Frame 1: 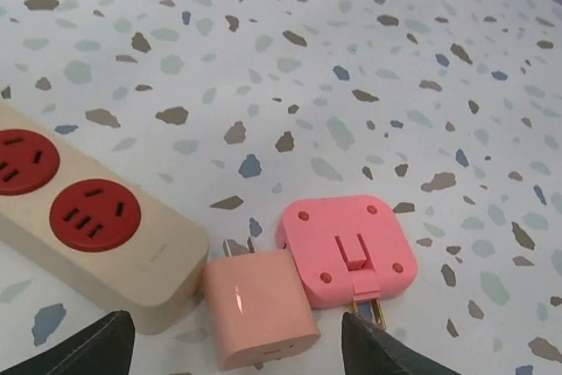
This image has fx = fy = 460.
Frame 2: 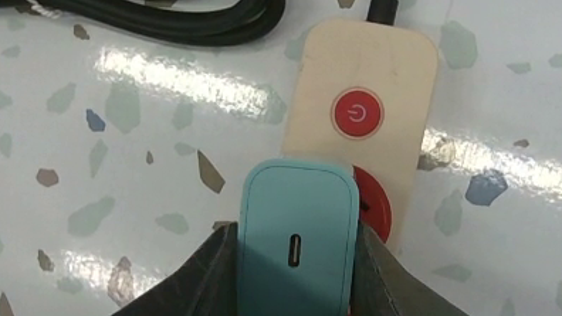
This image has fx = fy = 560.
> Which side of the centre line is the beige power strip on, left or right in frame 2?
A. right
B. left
A.
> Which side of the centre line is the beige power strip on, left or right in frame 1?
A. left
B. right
A.
